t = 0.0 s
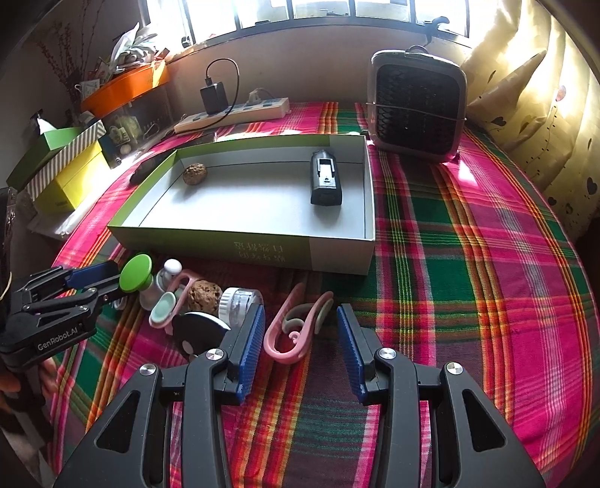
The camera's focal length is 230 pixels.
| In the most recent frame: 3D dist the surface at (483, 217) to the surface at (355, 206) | 5 inches |
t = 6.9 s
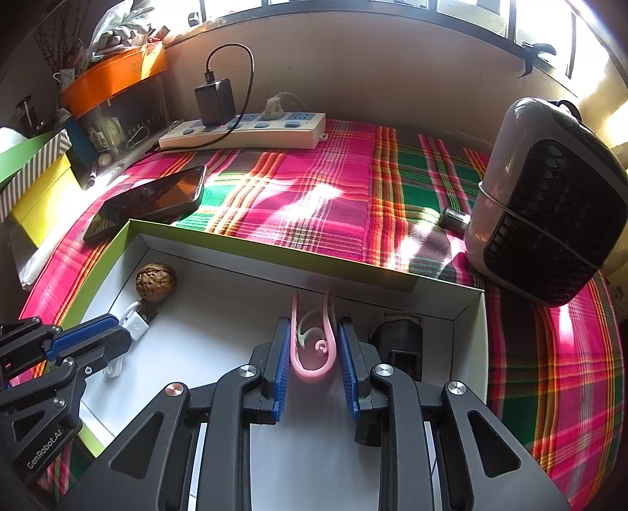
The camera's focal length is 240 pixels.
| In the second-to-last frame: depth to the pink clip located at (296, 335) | 5 inches |
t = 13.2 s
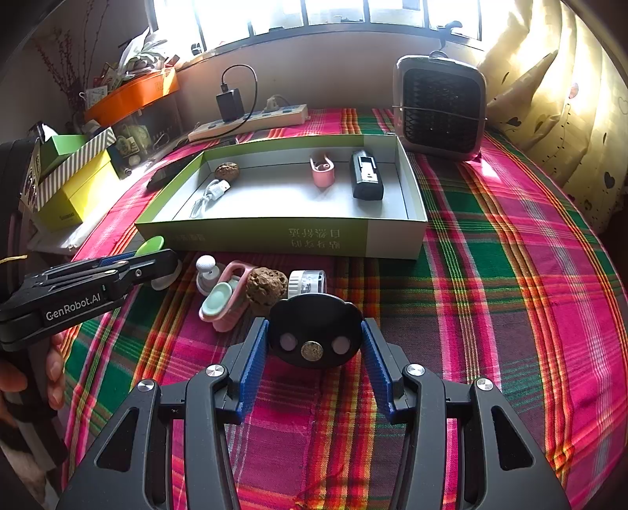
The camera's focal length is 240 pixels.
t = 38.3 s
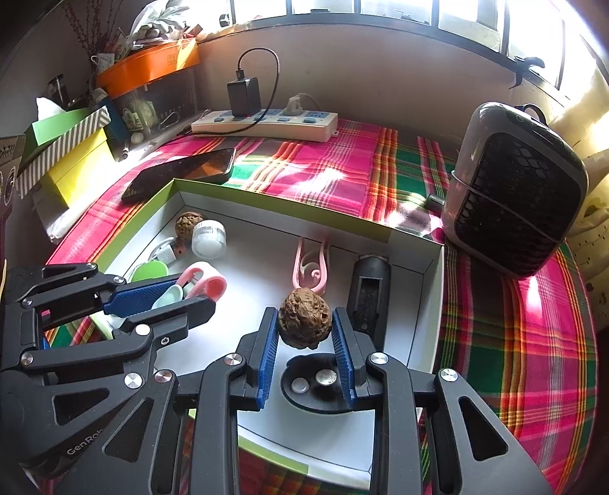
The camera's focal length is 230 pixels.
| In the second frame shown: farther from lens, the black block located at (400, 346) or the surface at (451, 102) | the surface at (451, 102) |
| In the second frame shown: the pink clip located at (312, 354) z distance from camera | 5 inches |
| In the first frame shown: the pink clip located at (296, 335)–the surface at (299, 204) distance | 5 inches |
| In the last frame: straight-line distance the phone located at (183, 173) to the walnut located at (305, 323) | 10 inches |
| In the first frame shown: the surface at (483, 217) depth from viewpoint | 7 inches |
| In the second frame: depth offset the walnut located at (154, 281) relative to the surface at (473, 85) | -4 inches |
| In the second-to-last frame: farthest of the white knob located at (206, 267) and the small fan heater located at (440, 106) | the small fan heater |
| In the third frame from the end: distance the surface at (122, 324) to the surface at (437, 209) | 10 inches |
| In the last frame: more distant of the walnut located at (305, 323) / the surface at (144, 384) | the walnut located at (305, 323) |
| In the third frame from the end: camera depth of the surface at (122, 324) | 5 inches |
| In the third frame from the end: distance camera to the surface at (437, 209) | 8 inches |
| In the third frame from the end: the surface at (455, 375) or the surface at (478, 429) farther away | the surface at (455, 375) |
